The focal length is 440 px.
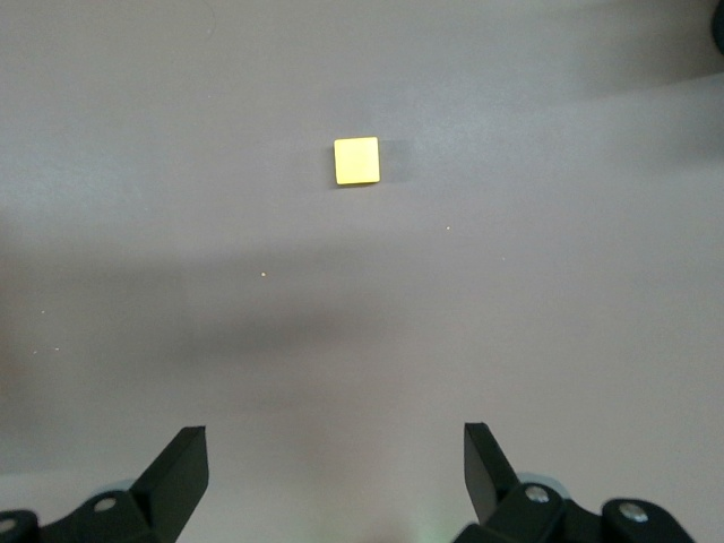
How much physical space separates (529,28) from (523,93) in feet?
0.23

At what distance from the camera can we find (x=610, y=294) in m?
0.56

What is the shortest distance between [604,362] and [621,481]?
185mm

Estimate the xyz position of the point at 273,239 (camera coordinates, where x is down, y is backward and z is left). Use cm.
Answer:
(-4.4, -56.7, 11.9)

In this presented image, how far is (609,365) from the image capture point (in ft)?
1.92

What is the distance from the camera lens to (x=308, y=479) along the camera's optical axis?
63.5 centimetres

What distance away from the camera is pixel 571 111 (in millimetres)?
522

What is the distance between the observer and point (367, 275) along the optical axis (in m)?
0.57

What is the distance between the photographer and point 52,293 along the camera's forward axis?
1.943 feet

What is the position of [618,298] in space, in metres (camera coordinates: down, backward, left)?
(0.032, -0.566, -0.330)

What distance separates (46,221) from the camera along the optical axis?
1.876 ft

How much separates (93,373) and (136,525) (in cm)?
62.1

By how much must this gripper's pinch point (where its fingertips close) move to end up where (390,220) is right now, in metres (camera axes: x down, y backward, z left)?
(-0.127, -0.393, -0.044)

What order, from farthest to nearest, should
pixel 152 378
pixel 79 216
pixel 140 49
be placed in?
pixel 152 378, pixel 79 216, pixel 140 49

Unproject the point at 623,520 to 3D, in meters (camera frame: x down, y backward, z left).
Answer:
(0.053, -0.092, -0.055)

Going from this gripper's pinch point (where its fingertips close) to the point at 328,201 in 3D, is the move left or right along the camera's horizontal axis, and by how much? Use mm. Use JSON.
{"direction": "left", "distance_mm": 35}

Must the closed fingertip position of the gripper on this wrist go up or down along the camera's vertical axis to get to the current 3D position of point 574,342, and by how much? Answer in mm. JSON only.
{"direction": "down", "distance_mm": 32}

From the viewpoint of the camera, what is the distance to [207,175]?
0.55m

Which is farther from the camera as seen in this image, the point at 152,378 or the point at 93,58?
the point at 152,378

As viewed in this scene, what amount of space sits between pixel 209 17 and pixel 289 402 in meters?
0.50

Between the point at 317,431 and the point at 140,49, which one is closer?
the point at 140,49

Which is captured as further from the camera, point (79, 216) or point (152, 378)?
point (152, 378)

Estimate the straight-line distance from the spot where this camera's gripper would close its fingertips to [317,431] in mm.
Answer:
488

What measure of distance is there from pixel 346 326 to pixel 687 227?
0.45 metres

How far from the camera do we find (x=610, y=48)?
0.51 m

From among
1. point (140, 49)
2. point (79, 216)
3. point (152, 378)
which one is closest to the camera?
point (140, 49)

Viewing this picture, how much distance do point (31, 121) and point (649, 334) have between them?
0.84 meters
